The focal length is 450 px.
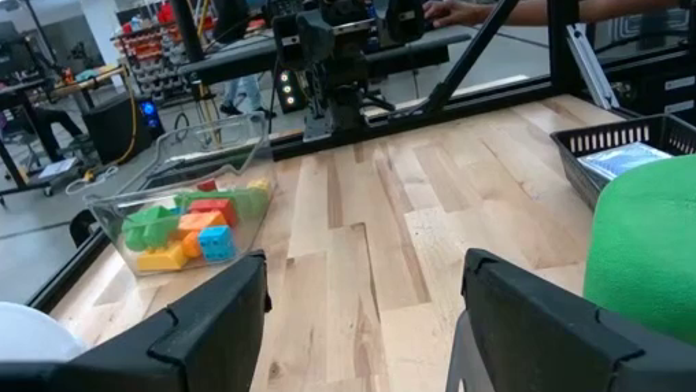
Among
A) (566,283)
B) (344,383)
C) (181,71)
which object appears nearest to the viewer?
(344,383)

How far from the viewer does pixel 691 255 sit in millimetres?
111

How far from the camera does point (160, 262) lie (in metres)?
0.500

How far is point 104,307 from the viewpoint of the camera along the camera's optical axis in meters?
0.458

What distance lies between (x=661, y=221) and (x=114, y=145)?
15.348 feet

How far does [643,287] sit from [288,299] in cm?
32.7

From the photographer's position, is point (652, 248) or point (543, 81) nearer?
point (652, 248)

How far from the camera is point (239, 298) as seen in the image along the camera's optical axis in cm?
8.1

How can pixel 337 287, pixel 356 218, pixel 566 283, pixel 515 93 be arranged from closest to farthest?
1. pixel 566 283
2. pixel 337 287
3. pixel 356 218
4. pixel 515 93

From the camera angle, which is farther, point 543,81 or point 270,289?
point 543,81

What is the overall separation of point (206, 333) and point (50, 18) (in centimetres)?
560.3

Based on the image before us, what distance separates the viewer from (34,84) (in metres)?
3.533

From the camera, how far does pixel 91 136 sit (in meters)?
3.995

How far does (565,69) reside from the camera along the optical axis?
2.365 feet

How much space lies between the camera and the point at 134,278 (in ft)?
1.650

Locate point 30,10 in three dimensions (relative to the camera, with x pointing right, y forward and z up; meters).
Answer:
(-3.114, 4.146, 1.823)

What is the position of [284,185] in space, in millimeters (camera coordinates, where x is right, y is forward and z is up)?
(-96, 658, 15)

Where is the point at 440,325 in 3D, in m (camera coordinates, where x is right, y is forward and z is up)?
(0.069, 0.335, -0.097)

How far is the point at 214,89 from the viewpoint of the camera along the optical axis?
1.309 metres

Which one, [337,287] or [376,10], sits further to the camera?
[376,10]

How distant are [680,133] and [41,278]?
2.994m

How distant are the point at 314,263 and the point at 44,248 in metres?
3.157

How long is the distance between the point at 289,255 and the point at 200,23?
1.011m
